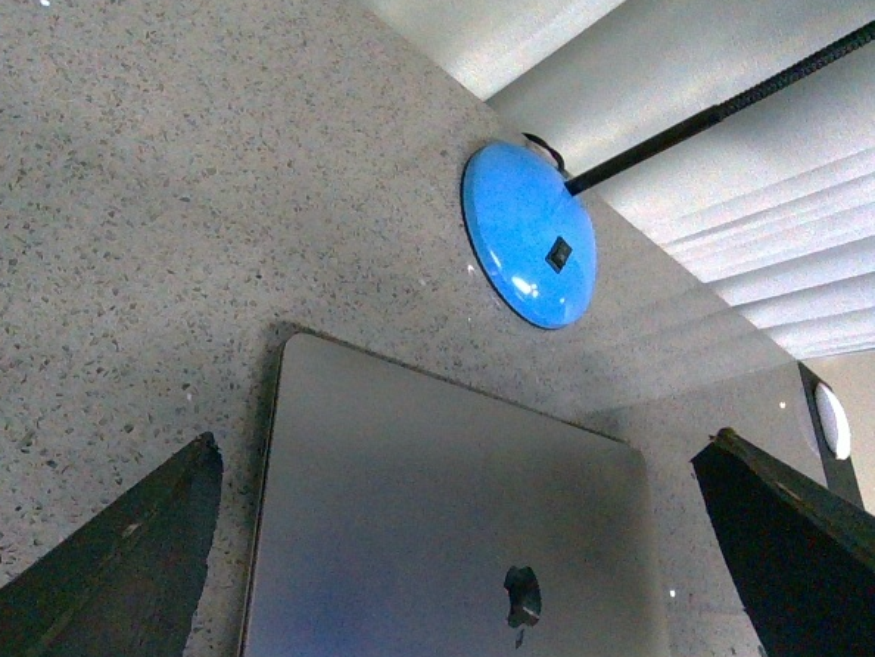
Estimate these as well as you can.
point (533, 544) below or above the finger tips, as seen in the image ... below
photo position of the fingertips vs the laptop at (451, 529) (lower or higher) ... higher
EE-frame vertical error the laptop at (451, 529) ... 5.9 inches down
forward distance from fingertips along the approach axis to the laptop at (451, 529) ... 4.6 inches
